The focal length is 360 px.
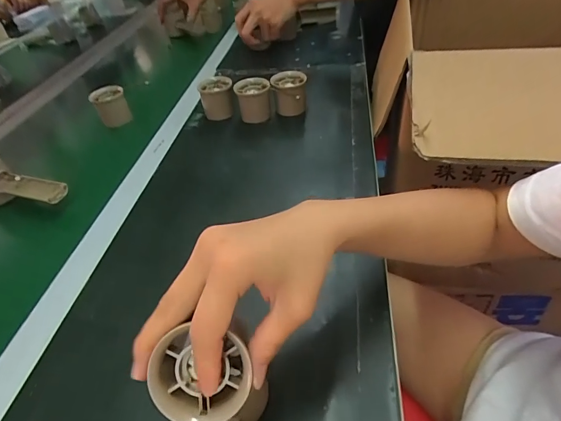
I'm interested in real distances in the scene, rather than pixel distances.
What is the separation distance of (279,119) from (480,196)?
33.8 centimetres

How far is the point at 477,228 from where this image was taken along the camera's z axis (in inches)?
11.95

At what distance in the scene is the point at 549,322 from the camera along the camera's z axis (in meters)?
0.720

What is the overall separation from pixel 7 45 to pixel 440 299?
1359mm

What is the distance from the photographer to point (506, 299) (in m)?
0.685

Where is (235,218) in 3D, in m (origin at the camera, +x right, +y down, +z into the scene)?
(-0.059, 0.011, 0.476)

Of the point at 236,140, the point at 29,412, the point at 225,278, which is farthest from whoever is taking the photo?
the point at 236,140

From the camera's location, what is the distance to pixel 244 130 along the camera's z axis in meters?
0.570

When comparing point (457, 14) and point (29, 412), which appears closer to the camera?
point (29, 412)

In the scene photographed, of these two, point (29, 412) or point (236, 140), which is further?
point (236, 140)

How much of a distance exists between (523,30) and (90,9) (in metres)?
1.202

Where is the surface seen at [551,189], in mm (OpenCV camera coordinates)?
(207, -16, 276)

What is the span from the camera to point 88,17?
116.6 cm

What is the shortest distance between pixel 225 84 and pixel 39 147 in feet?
5.142

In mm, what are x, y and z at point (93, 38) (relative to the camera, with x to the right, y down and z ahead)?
(-627, -576, 1208)

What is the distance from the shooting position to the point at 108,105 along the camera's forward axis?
0.609 m

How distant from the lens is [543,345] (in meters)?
0.417

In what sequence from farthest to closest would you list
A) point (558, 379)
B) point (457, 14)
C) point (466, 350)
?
1. point (457, 14)
2. point (466, 350)
3. point (558, 379)

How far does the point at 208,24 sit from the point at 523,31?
0.719 metres

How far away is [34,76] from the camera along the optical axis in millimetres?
1208

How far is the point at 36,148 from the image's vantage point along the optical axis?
171.4 centimetres

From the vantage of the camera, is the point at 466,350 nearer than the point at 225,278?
No

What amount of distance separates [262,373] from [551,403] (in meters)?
0.292
